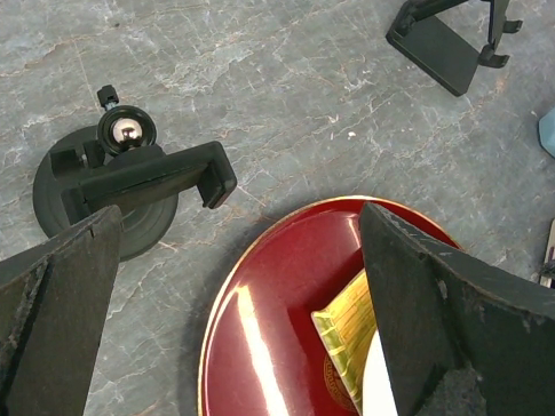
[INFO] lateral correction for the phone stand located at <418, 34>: Right
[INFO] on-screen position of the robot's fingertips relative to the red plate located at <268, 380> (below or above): Above
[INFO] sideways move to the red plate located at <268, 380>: 0.8 in right
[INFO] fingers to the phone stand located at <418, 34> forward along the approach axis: 13.9 in
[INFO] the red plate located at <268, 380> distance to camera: 14.3 in
